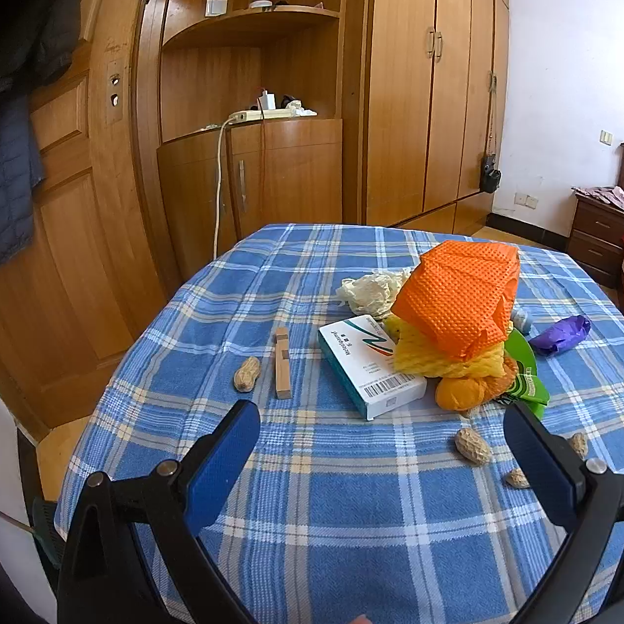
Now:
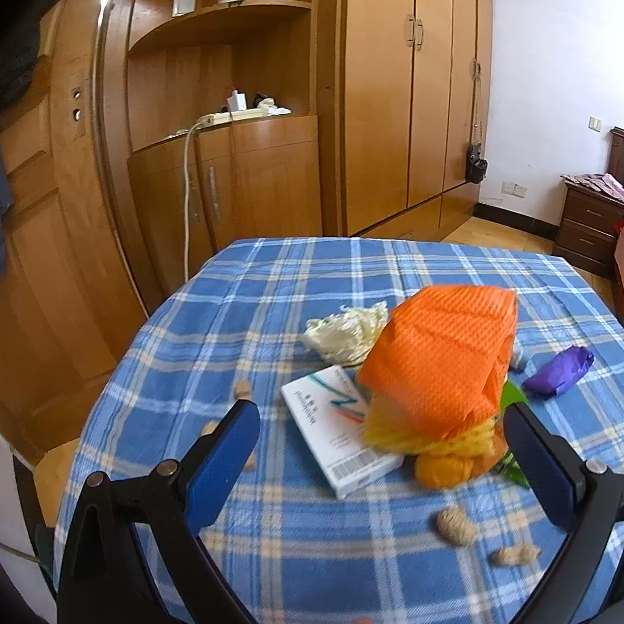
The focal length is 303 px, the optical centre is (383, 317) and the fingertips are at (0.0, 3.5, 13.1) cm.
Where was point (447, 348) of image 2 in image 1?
[464, 280]
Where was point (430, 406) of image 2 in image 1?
[451, 322]
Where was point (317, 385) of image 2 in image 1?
[350, 327]
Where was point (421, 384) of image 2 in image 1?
[444, 306]
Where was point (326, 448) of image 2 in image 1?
[359, 373]
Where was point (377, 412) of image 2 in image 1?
[404, 339]
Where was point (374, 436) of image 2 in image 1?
[401, 362]
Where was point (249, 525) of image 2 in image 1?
[281, 444]
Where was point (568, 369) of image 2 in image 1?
[567, 332]
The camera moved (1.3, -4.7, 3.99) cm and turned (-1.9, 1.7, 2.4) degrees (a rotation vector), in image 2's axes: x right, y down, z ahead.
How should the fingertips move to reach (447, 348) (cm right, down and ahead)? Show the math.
In image 1: (464, 280)
Lens distortion: small
Without the rotation = (464, 280) rotated by (1.9, -1.7, -2.4) degrees = (453, 267)
Parallax in y = 267 - 348 = -81 px
Pixels from centre = 267 - 317 = -50 px
Depth = (focal length × move down - pixels from centre × move ahead) / parallax = (303 × (-4.7) - (-50) × 3.99) / (-81) = (-1424.1 - (-199.5)) / (-81) = -1224.6 / (-81) = 15.1 cm
Right of the camera = (x - centre x) × depth / focal length = (447 - 383) × 15.1 / 303 = 3.2 cm
Down from the camera = (y - centre y) × depth / focal length = (348 - 317) × 15.1 / 303 = 1.5 cm
Offset = (right, down, depth) - fingertips = (3.2, 1.5, 15.1) - (0.0, 3.5, 13.1) = (3.2, -2.0, 2.0) cm
Is that point where the fingertips would close? no
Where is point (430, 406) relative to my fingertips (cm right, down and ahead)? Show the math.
In image 1: (451, 322)
Lens distortion: small
Without the rotation = (451, 322) rotated by (1.9, -1.7, -2.4) degrees = (442, 309)
Parallax in y = 309 - 406 = -97 px
Pixels from centre = 309 - 317 = -8 px
Depth = (focal length × move down - pixels from centre × move ahead) / parallax = (303 × (-4.7) - (-8) × 3.99) / (-97) = (-1424.1 - (-31.92)) / (-97) = -1392.18 / (-97) = 14.4 cm
Right of the camera ≈ 2.3 cm
Down from the camera ≈ 4.4 cm
Offset = (right, down, depth) - fingertips = (2.3, 4.4, 14.4) - (0.0, 3.5, 13.1) = (2.3, 0.9, 1.3) cm
Is that point where the fingertips would close? maybe
